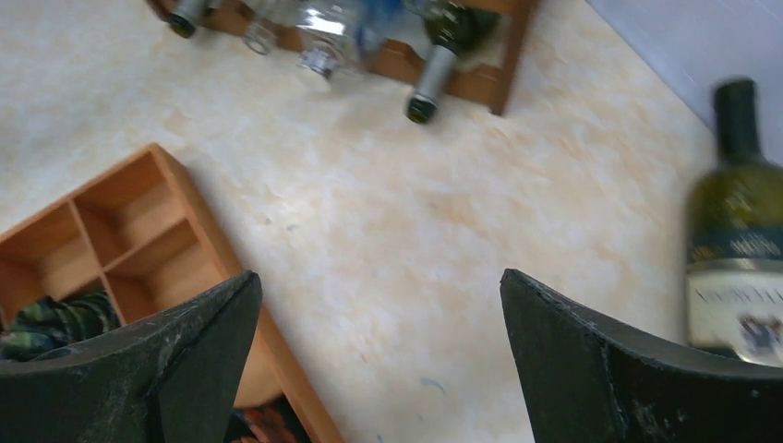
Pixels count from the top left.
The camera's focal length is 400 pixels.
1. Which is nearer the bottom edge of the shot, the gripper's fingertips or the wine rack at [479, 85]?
The gripper's fingertips
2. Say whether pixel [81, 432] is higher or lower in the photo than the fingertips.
Lower
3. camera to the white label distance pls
264 mm
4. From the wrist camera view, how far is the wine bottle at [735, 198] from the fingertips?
301 mm
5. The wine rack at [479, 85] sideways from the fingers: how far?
Right by 88 mm
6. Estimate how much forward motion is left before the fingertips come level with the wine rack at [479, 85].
263 mm
